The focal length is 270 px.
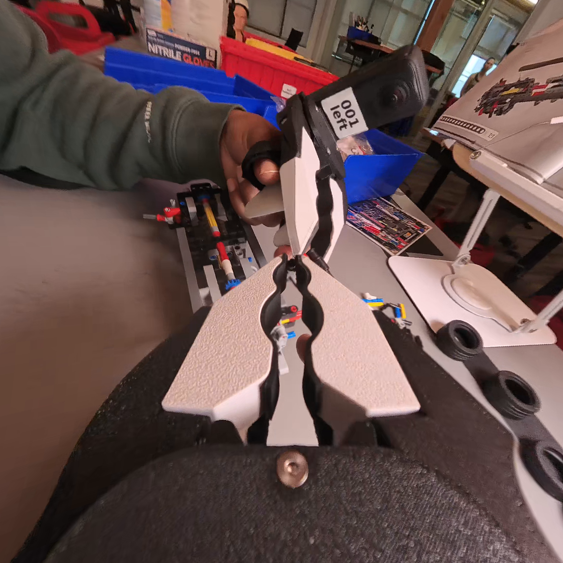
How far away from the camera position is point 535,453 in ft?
0.707

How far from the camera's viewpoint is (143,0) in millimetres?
885

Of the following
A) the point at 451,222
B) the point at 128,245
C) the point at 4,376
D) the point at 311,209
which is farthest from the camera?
the point at 451,222

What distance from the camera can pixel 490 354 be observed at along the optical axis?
1.016 feet

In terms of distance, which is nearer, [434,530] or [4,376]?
[434,530]

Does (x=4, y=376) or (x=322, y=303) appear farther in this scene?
(x=4, y=376)

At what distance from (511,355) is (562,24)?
422 millimetres

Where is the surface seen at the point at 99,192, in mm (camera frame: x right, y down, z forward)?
(-230, -113, 352)

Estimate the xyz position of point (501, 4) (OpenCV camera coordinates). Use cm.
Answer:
(357.4, -447.5, 413.3)

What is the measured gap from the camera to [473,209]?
1.954 metres

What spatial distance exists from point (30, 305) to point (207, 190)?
0.631 feet

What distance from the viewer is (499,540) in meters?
0.040

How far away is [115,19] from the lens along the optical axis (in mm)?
2940

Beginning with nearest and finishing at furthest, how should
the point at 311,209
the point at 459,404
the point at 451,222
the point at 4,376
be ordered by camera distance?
the point at 459,404
the point at 311,209
the point at 4,376
the point at 451,222

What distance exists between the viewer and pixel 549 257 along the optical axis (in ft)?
7.692

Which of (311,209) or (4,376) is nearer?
(311,209)

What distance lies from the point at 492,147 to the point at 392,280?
0.663 ft

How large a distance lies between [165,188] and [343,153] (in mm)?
335

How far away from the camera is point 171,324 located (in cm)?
24.1

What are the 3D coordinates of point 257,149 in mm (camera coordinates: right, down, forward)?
(-16, -95, 194)

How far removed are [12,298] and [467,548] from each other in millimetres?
307

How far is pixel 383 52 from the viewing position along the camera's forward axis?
2.687m

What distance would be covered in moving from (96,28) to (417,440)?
1.444 m
